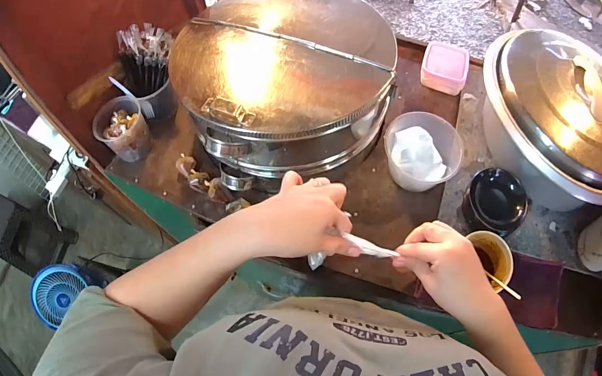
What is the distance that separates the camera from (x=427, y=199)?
0.64 m

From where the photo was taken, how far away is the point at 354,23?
0.58 meters

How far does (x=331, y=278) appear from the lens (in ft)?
2.04

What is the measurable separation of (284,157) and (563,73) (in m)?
0.58

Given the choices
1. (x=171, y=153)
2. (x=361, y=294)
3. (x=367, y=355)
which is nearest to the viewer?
(x=367, y=355)

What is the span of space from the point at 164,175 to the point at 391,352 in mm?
574

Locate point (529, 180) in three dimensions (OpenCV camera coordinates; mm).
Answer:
(422, -5, 546)

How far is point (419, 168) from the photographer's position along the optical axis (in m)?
0.62

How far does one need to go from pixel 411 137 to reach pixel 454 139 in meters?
0.09

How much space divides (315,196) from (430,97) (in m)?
0.53

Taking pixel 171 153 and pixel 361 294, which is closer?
pixel 361 294

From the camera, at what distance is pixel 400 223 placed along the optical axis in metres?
0.61

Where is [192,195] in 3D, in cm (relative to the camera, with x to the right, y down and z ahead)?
(-21.1, 1.7, 65.8)

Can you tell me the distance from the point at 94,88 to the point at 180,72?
0.765 feet

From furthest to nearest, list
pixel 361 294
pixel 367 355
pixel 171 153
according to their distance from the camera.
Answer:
pixel 171 153 > pixel 361 294 > pixel 367 355

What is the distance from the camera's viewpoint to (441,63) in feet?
2.34

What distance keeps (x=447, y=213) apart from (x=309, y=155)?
0.922 ft

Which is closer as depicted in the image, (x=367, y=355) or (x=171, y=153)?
(x=367, y=355)

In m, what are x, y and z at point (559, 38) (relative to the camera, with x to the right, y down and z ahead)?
(0.579, -0.318, 0.566)

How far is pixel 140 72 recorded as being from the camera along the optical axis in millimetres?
671

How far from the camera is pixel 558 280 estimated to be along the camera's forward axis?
1.740 ft

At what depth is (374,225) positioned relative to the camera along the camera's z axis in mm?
608
